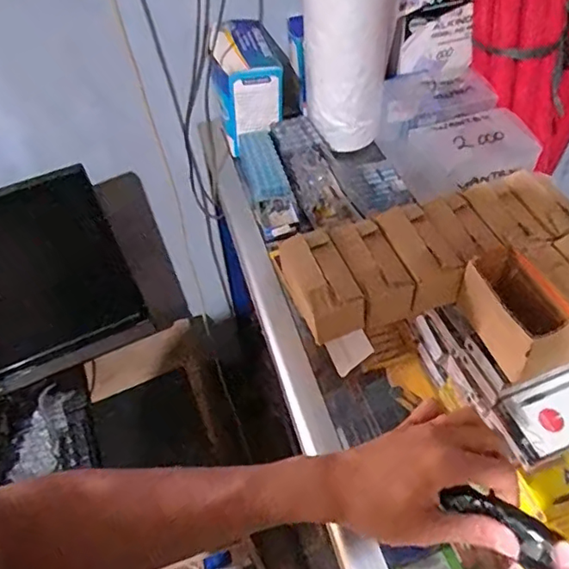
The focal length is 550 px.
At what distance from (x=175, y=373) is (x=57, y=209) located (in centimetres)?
37.6

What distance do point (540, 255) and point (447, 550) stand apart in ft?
1.60

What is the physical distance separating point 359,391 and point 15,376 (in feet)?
1.78

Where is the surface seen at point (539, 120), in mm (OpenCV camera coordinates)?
(368, -236, 761)

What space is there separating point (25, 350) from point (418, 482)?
69.8 cm

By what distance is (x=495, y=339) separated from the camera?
0.51m

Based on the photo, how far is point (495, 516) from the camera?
15.02 inches

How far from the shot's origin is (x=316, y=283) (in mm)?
523

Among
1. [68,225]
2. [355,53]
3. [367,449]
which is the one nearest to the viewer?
[367,449]

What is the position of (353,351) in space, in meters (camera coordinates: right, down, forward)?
(0.094, 0.090, 0.745)

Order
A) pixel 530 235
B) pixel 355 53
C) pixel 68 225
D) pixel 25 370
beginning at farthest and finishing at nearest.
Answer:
pixel 25 370, pixel 68 225, pixel 355 53, pixel 530 235

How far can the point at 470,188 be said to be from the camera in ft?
1.94

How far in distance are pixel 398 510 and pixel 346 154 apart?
49.1cm

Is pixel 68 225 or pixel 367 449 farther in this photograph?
pixel 68 225

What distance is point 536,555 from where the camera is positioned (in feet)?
1.21

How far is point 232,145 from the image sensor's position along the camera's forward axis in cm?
74.1

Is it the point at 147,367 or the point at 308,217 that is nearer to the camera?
the point at 308,217

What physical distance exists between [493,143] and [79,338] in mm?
691

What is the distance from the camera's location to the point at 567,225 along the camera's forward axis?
1.794 ft

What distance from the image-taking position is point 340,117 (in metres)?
0.69

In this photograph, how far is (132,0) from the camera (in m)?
0.67

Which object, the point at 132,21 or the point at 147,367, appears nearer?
the point at 132,21

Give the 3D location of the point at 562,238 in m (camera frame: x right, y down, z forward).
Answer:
(0.282, -0.047, 0.542)
